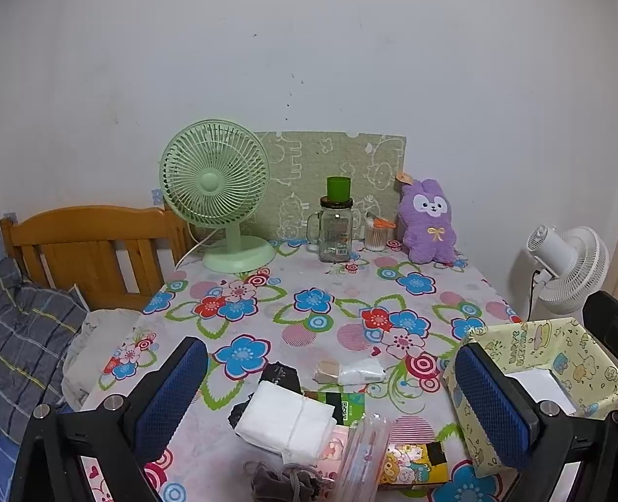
Checking: how far is the box at (564, 338) from my camera right now in millimetres? Roughly is fine.
296mm
Which is closer: the point at (472, 142), the point at (414, 298)?
the point at (414, 298)
How far is the point at (313, 255) from me, looking through this camera in millimetres? Roughly is fine.
716mm
Estimate the true distance between the point at (130, 228) and the box at (564, 338). [millimetres] Roughly is fine.
1008mm
Given the point at (130, 228) and the point at (197, 24), return the one farther from the camera.
the point at (130, 228)
If I'm looking through this camera, how far away is the point at (274, 365) in millimetres? Roughly is fine.
333mm
Would the point at (450, 196) be more than 500mm from the camera in this shot?
yep
Please estimate how far the point at (414, 298) lies from the point at (313, 255). [millimetres] Roughly is fine.
271mm
